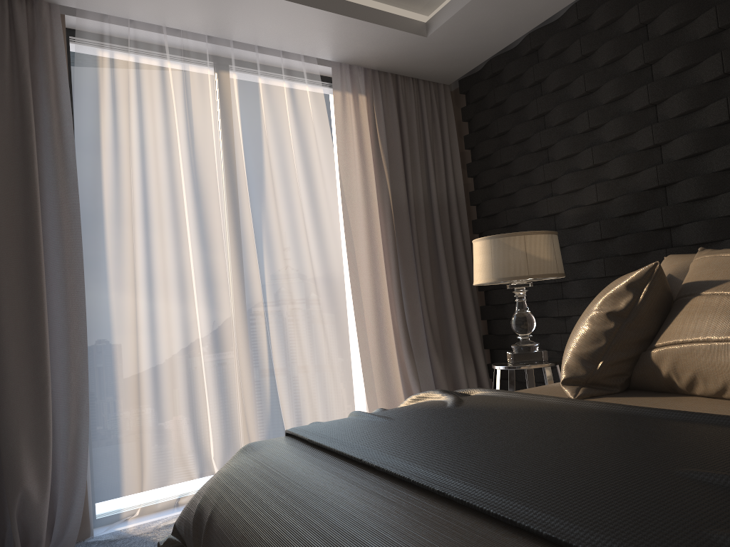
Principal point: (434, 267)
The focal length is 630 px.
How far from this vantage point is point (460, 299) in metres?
4.28

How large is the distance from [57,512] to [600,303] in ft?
8.02

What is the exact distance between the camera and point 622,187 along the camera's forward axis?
321cm

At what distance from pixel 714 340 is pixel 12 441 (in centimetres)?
263

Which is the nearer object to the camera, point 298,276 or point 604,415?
point 604,415

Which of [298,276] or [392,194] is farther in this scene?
[392,194]

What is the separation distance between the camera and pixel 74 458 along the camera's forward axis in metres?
2.74

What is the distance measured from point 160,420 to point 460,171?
8.24 feet

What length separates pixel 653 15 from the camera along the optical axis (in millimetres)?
2973

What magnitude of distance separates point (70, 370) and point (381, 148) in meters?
2.17

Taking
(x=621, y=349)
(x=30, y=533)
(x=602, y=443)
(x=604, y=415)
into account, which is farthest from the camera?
(x=30, y=533)

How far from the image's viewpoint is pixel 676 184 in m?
2.92

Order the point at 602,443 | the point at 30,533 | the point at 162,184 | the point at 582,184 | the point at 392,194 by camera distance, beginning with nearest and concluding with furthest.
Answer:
the point at 602,443
the point at 30,533
the point at 162,184
the point at 582,184
the point at 392,194

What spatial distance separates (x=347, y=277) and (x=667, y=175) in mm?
1934

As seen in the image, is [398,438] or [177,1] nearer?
[398,438]

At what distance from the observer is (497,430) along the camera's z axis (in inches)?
55.2

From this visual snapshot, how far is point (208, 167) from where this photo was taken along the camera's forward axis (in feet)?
10.9

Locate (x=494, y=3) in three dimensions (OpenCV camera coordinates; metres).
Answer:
(0.32, -1.41, 3.35)

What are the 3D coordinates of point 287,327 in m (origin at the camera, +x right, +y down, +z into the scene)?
(-0.83, 0.34, 3.55)

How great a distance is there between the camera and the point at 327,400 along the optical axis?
368 cm

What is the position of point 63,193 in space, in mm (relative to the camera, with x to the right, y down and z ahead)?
(-1692, -338, 2862)

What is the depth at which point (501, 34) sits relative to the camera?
3742mm

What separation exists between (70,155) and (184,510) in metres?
1.91
